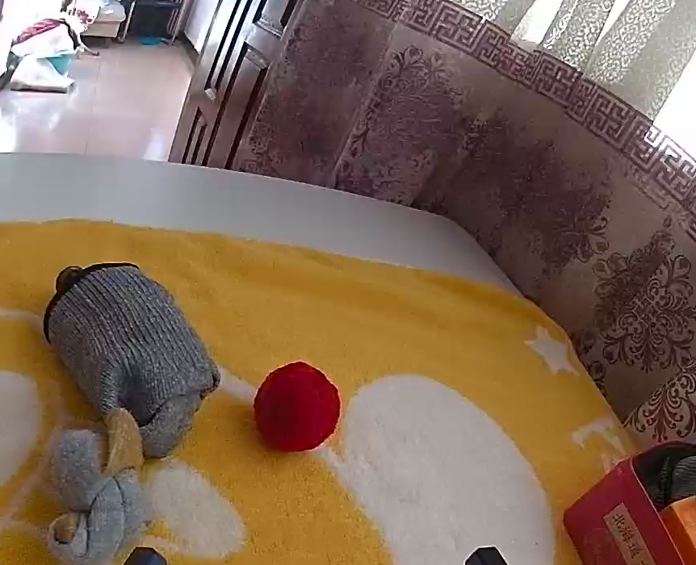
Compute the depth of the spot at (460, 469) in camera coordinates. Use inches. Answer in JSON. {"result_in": 10.4}
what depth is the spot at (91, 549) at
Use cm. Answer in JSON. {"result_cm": 12.5}
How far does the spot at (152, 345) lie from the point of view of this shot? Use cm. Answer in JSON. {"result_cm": 19.0}
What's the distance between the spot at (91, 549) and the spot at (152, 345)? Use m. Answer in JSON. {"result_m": 0.087}
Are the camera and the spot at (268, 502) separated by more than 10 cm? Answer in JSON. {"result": true}
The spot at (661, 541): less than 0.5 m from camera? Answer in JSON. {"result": true}
